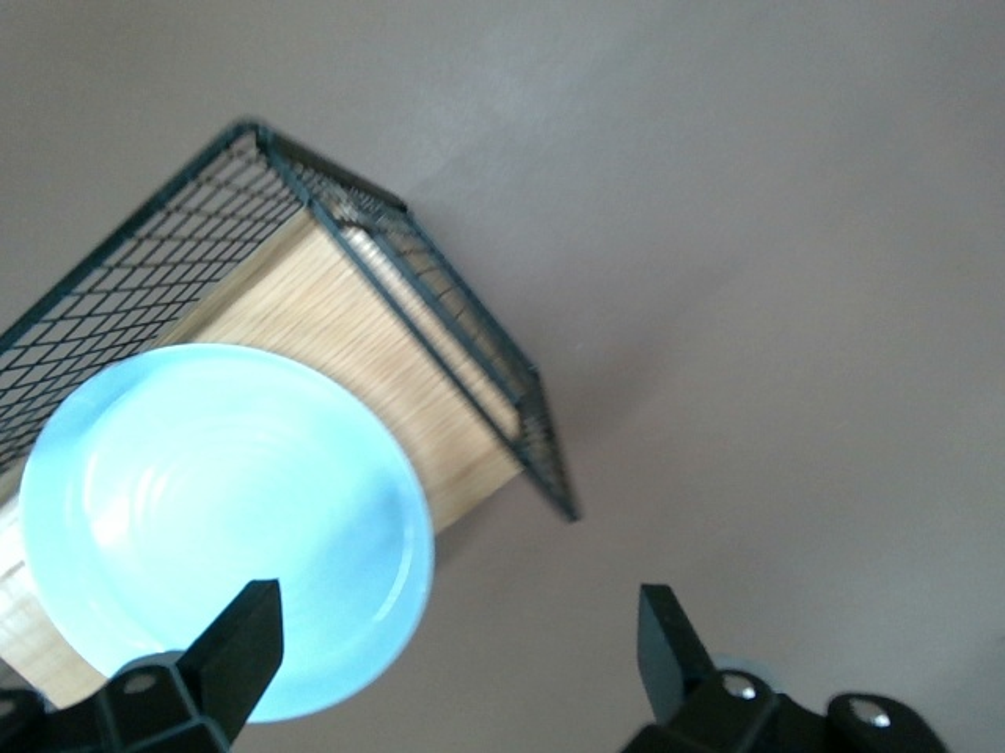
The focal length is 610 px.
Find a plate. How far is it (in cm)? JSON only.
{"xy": [200, 469], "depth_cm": 27.6}
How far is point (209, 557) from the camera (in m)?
0.285
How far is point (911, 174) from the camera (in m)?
0.412
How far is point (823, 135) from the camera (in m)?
0.408
